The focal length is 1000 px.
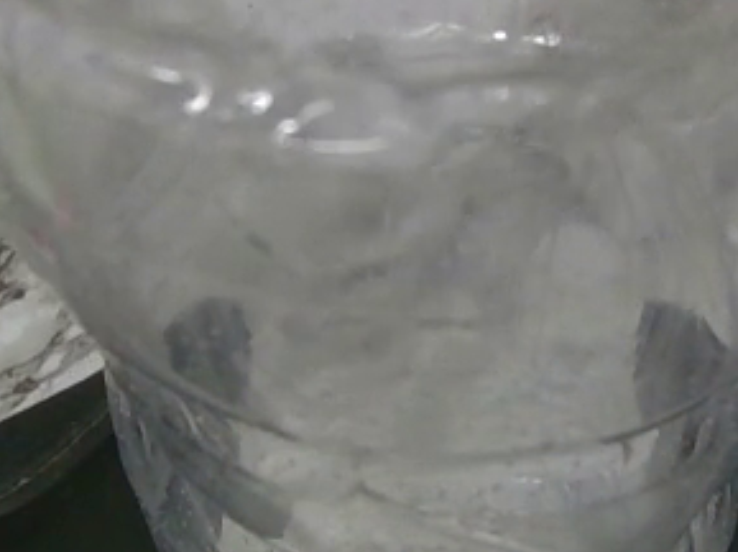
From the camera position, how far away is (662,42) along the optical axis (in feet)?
1.220

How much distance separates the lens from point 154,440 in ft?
0.370

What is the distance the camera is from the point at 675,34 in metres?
0.373

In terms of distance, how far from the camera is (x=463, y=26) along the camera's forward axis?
0.382 metres

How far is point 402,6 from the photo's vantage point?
0.387m

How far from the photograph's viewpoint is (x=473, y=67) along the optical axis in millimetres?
361

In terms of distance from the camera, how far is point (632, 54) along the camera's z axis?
0.370 m
